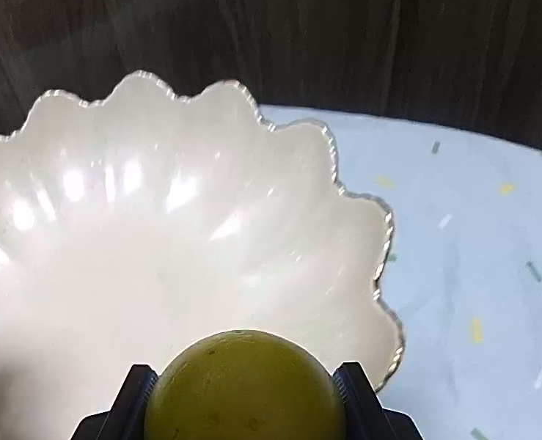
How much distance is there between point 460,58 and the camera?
44.3 cm

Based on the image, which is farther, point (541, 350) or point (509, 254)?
point (509, 254)

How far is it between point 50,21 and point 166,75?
0.443 ft

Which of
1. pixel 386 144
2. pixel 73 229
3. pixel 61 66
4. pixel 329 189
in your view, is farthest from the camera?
pixel 61 66

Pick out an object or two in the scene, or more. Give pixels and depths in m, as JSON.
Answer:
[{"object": "light blue cloth", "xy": [493, 279], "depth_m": 0.250}, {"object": "large yellow-green round fruit", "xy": [245, 425], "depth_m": 0.077}]

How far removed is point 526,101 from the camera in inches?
15.06

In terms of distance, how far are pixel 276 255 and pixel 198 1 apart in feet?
0.931

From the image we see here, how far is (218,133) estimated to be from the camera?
0.262m

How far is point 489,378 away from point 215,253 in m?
0.171

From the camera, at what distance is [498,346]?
223 mm

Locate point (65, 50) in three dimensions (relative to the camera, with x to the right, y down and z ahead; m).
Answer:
(-0.187, -0.161, 0.368)

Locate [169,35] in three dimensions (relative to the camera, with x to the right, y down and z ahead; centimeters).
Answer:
(-9.6, -18.2, 41.0)

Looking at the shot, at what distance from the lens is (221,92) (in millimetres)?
257

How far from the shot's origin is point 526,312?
235mm

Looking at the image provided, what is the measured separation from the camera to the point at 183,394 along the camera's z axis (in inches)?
3.26

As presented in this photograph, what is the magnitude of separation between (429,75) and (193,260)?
15.60 inches

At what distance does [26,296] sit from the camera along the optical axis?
24.5 cm

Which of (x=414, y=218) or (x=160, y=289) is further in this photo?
(x=414, y=218)
